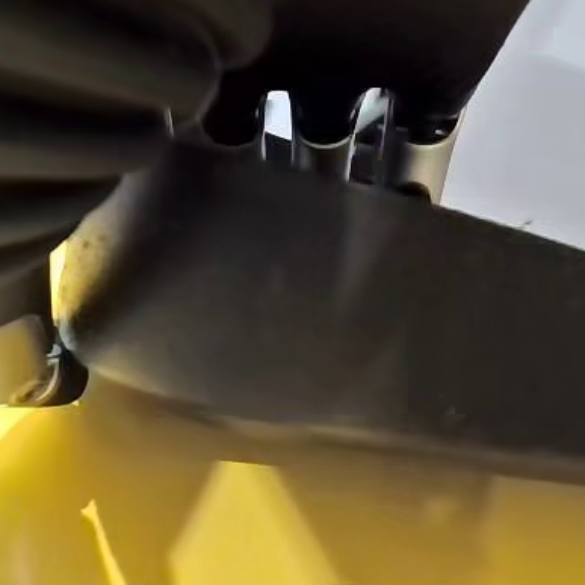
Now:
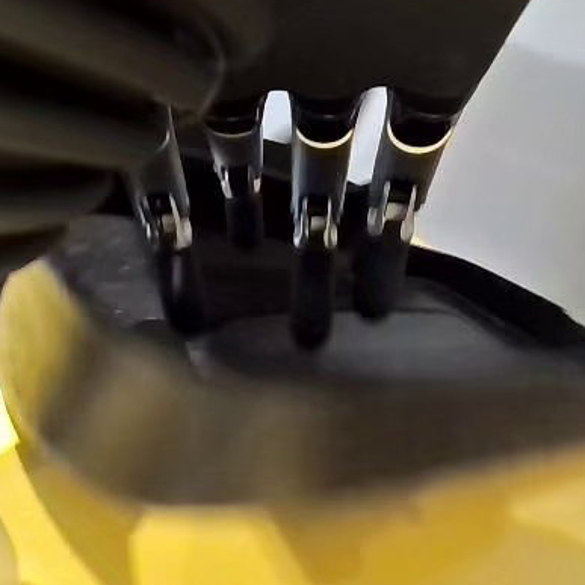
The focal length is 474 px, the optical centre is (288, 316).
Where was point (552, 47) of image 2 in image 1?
out of view
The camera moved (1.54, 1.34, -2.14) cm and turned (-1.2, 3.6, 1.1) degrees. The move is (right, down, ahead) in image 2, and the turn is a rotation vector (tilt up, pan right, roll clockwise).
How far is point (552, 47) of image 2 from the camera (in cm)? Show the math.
In image 1: out of view, so can't triangulate
Depth by eye ≈ 63.2 cm
